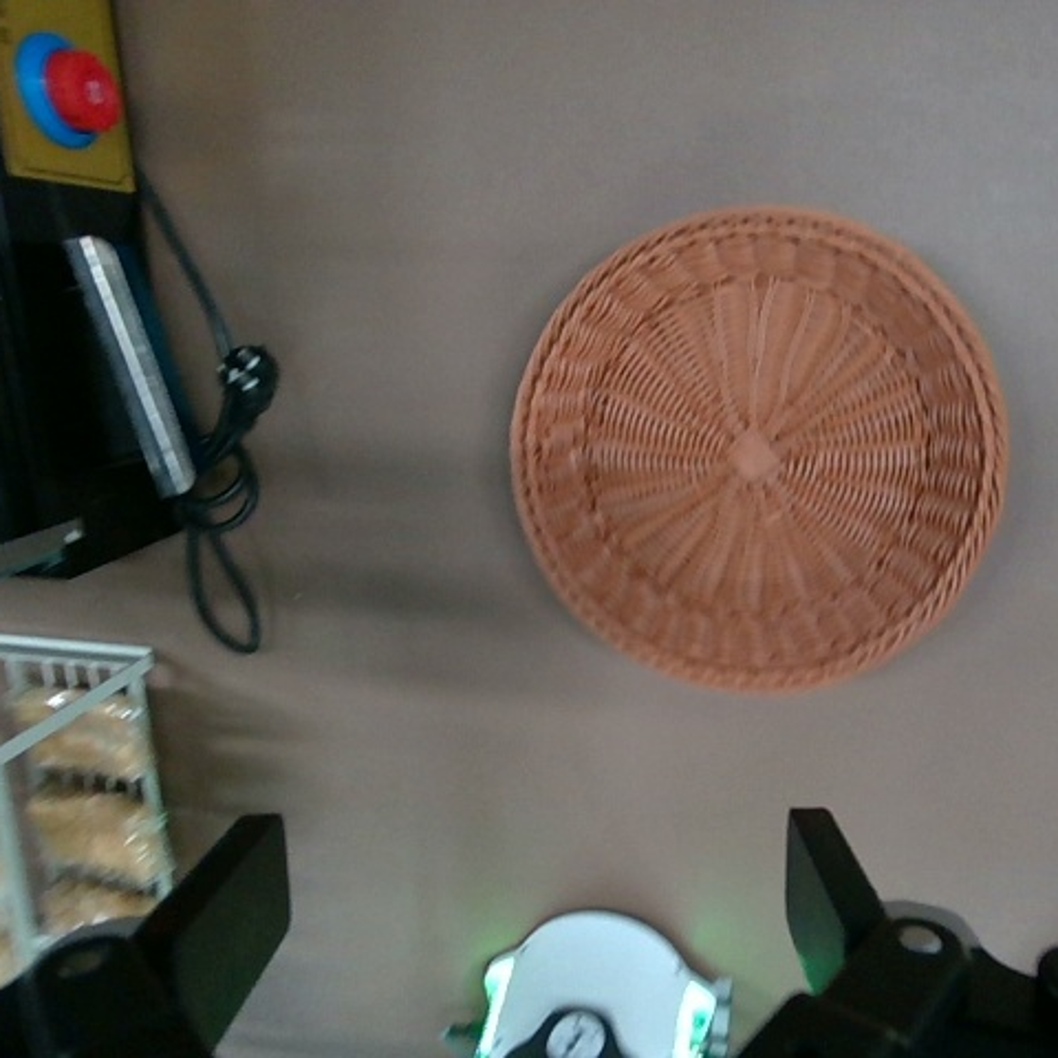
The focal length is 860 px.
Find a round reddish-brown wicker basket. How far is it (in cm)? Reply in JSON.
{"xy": [759, 424], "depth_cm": 54.3}
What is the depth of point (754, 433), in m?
0.545
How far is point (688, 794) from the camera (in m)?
0.643
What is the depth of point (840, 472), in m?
0.545
